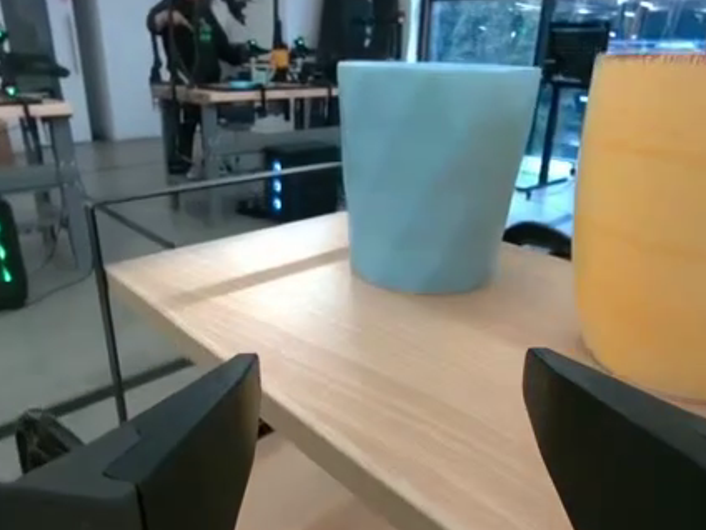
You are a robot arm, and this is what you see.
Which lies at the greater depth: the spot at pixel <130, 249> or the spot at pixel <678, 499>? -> In terms of distance to the camera, between the spot at pixel <130, 249> and the spot at pixel <678, 499> the larger belongs to the spot at pixel <130, 249>.
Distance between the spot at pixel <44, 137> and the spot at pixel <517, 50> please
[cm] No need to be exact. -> The spot at pixel <44, 137> and the spot at pixel <517, 50> sit about 380 centimeters from each other.
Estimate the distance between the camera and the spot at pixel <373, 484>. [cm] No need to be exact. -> From the viewpoint of this photo, the spot at pixel <373, 484> is 14 centimeters away.
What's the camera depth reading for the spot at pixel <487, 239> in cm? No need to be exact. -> In camera coordinates, the spot at pixel <487, 239> has a depth of 25 centimeters.
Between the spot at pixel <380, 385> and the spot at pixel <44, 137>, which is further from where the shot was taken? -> Ranking the spot at pixel <44, 137> and the spot at pixel <380, 385> by depth, the farther comes out as the spot at pixel <44, 137>.
